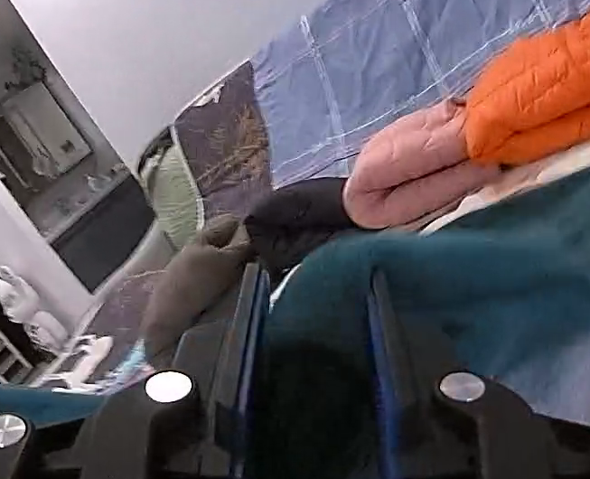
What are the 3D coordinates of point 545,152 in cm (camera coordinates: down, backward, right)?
(-9.3, -58.4, 28.6)

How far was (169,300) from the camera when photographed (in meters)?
0.880

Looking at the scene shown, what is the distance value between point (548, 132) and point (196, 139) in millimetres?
1469

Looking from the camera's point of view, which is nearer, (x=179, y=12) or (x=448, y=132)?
(x=448, y=132)

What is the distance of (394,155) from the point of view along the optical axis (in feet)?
2.326

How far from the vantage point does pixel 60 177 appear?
3.697 metres

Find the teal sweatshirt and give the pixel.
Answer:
(508, 257)

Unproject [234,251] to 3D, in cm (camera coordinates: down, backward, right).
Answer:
(2.0, -84.8, -9.2)

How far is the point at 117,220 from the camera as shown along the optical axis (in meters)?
3.443

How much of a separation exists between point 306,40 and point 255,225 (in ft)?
2.932

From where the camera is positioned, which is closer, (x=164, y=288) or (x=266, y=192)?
(x=164, y=288)

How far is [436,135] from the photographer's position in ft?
2.261

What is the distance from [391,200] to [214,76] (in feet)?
4.433

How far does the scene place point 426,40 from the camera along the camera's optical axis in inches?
50.57

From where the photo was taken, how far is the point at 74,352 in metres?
1.355

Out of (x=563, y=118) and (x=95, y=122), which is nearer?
(x=563, y=118)

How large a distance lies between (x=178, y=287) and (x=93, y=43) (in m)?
1.617

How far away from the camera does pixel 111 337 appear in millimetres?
1326
